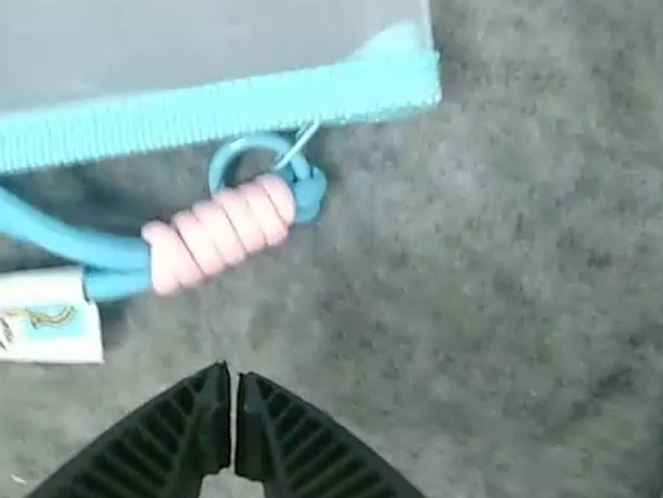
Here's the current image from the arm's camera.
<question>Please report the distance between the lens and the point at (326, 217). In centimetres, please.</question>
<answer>16.6</answer>
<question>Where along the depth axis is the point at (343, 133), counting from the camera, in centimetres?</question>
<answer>16.6</answer>
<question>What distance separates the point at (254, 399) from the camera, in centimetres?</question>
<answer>11.9</answer>
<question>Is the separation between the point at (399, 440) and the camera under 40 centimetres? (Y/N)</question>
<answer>Y</answer>
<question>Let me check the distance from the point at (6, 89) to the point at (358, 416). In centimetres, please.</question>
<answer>11.4</answer>
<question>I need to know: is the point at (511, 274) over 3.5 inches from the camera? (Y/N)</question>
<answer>Y</answer>
